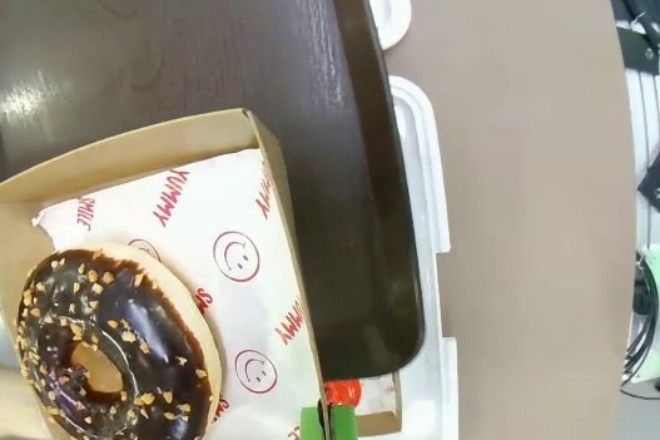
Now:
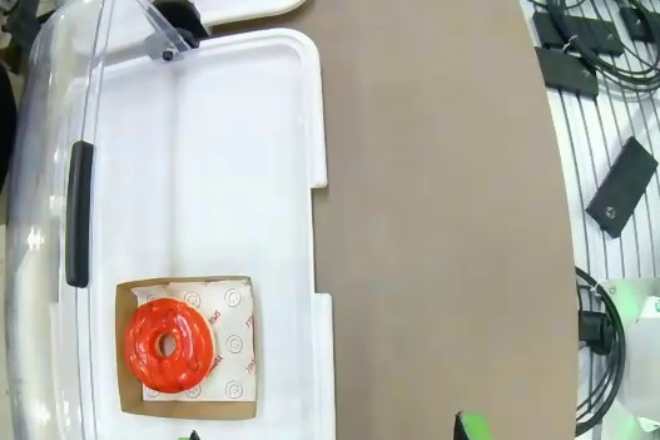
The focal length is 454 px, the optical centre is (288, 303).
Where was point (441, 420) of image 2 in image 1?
[529, 402]
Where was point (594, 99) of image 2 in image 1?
[653, 78]
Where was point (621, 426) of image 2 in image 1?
[651, 363]
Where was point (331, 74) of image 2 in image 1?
[441, 120]
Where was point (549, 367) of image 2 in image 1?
[606, 358]
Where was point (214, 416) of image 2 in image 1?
[369, 430]
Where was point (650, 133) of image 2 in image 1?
out of view
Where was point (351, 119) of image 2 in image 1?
[464, 171]
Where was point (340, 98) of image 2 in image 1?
[452, 148]
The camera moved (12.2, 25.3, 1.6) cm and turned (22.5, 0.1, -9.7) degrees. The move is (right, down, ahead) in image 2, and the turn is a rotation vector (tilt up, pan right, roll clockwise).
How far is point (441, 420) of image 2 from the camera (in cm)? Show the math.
Match in image 1: (529, 402)
Lens distortion: too large to triangulate
Estimated depth ≈ 40.6 cm
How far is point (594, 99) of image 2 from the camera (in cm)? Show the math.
Match in image 1: (653, 78)
Lens distortion: too large to triangulate
Estimated depth ≈ 50.7 cm
